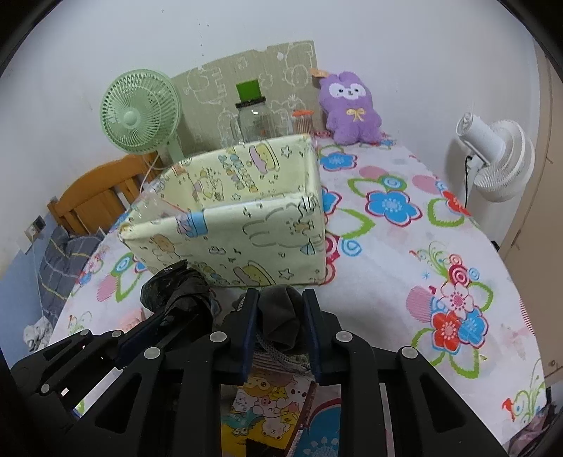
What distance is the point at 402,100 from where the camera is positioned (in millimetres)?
473

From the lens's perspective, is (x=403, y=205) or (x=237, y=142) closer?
(x=403, y=205)

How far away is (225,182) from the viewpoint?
0.29m

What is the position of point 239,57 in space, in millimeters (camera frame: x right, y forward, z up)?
(-112, 429, 502)

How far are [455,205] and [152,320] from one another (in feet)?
1.24

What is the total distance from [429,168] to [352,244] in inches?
25.50

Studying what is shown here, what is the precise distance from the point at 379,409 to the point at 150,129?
0.54 metres

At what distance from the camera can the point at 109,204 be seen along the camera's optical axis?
735mm

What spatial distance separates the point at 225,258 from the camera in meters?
0.18

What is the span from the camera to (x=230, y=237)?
166mm

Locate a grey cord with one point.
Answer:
(278,355)

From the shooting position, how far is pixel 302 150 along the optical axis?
25.7cm

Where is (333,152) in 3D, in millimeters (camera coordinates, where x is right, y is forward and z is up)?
(116, 432, 191)

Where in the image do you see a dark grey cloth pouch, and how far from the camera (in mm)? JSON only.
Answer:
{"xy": [282, 316], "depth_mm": 110}

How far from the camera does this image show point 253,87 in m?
0.39

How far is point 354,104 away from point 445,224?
351 mm

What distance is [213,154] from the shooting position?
0.27 metres

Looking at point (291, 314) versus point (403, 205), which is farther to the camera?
point (403, 205)

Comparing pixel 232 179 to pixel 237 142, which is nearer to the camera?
pixel 232 179
